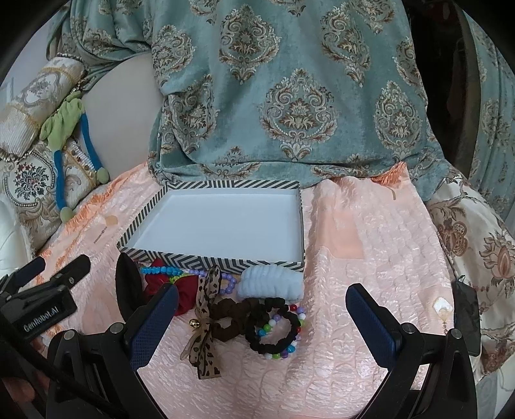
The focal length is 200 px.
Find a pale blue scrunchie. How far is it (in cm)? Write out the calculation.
Position in the image: (260, 281)
Edges: (240, 280), (303, 284)
Size in the image = √((303 - 240)² + (284 - 280)²) = 63 px
Real size ≈ 8.0 cm
Distance from the camera = focal length × real size / size in the image = 200 × 8.0 / 63 = 25.4 cm
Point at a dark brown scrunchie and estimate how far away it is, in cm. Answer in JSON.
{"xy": [228, 307], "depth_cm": 23.1}
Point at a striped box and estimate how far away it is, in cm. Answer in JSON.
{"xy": [142, 256], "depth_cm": 29.7}
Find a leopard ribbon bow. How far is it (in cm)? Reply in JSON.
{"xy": [199, 348], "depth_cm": 18.8}
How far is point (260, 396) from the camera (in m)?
0.162
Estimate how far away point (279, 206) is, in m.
0.413
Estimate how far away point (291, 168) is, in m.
0.504
